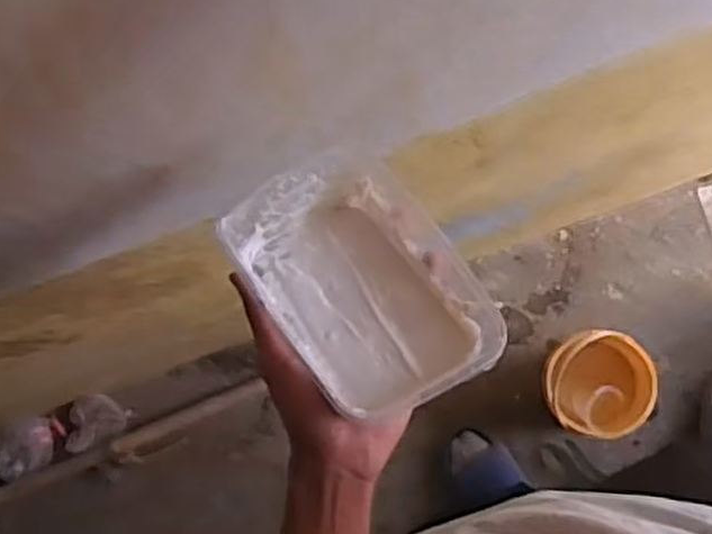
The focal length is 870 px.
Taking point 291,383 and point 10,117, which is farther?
point 291,383

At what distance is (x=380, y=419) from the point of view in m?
0.543

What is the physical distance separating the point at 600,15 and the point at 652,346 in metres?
0.966

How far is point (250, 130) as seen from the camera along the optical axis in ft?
2.044

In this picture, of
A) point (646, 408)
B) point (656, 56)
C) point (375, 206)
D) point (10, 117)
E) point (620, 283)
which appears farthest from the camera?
point (620, 283)

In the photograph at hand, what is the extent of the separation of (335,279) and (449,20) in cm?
18.1

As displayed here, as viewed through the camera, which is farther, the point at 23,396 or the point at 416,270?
the point at 23,396

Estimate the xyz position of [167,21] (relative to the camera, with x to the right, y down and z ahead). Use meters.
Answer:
(-0.099, -0.128, 0.449)

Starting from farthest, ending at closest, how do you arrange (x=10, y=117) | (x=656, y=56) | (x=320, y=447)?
(x=656, y=56)
(x=320, y=447)
(x=10, y=117)

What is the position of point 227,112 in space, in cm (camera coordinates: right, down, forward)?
(-8.7, -10.5, 58.6)

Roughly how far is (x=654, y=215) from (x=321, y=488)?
3.643ft

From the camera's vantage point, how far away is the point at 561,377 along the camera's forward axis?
134.6 cm

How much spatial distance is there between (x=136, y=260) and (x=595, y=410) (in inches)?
31.35

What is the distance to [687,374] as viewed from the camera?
147.7 centimetres

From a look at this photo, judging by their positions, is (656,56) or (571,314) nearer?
(656,56)

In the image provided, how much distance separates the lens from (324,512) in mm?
527

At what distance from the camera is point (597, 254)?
4.905 feet

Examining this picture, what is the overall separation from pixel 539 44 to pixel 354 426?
31.0cm

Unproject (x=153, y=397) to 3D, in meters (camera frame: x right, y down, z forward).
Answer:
(-0.380, 0.245, 1.610)

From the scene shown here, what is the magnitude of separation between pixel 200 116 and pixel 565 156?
58.1 centimetres

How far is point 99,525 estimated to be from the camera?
5.033ft

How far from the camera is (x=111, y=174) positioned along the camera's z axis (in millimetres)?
609

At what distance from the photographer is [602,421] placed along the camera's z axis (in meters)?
1.324
